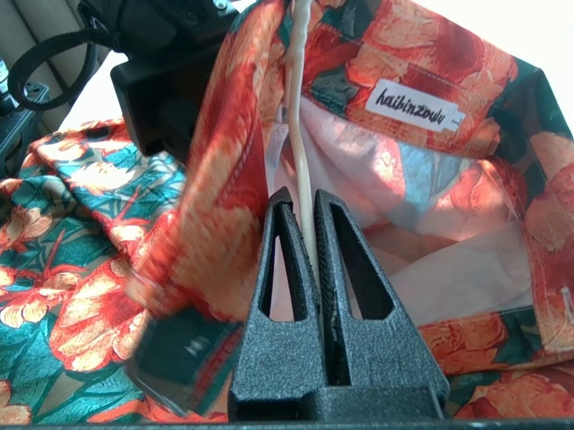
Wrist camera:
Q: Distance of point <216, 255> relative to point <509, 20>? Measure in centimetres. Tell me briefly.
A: Looks like 58.3 centimeters.
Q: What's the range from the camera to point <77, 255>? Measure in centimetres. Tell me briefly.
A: 31.7 centimeters.
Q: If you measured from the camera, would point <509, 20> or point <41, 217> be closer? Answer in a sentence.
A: The nearer one is point <41, 217>.
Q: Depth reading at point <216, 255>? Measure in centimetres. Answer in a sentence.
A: It's 13.5 centimeters away.
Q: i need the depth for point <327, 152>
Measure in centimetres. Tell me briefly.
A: Close to 16.7 centimeters.
